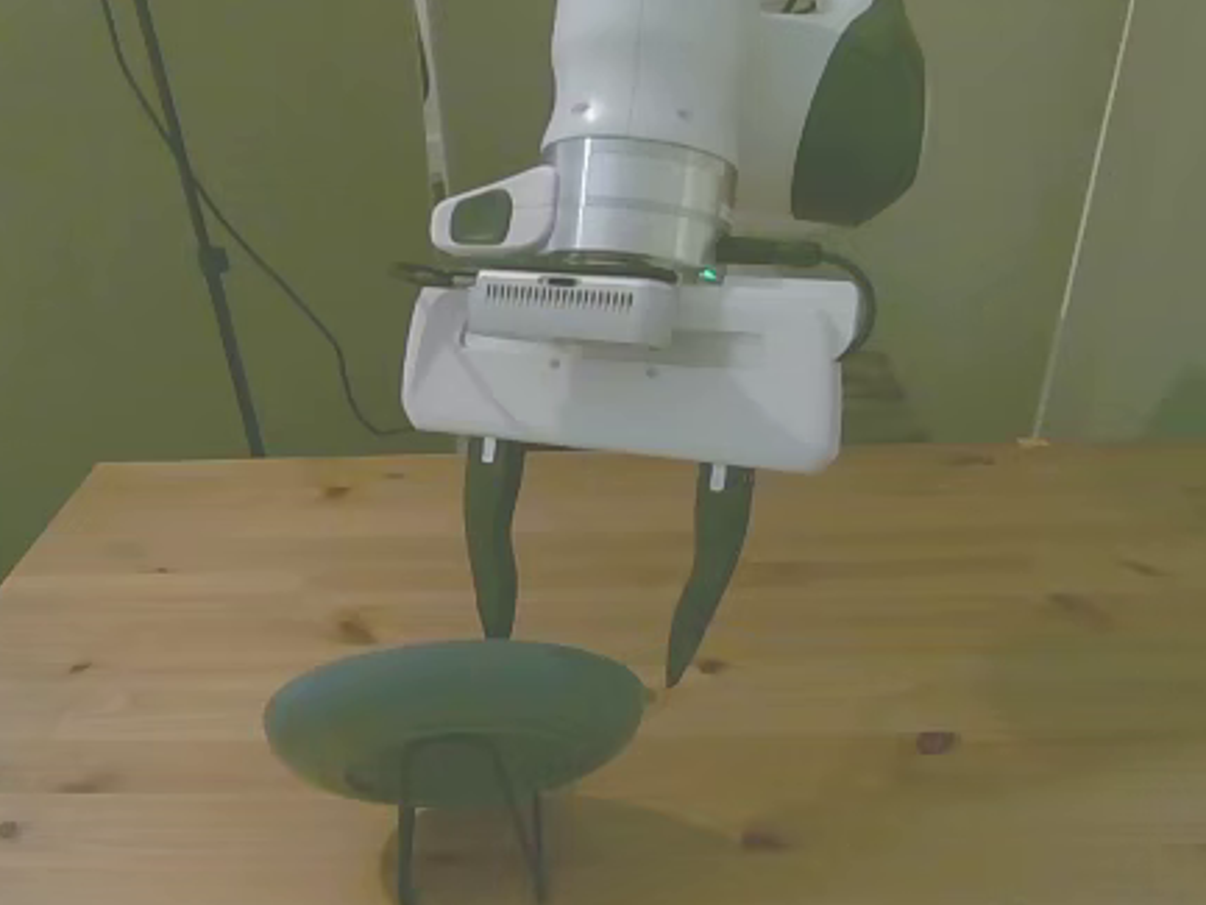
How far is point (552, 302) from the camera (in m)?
0.480
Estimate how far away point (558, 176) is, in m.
0.453
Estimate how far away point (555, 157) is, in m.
0.455
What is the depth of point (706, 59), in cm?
44.4
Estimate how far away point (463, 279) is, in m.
0.490
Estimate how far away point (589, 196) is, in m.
0.444
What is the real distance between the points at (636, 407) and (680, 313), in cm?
4.4
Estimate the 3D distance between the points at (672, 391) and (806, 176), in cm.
14.5
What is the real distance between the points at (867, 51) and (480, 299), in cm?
21.3
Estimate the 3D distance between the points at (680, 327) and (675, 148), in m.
0.071
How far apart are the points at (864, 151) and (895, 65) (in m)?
0.041
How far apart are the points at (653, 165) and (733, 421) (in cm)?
10.8
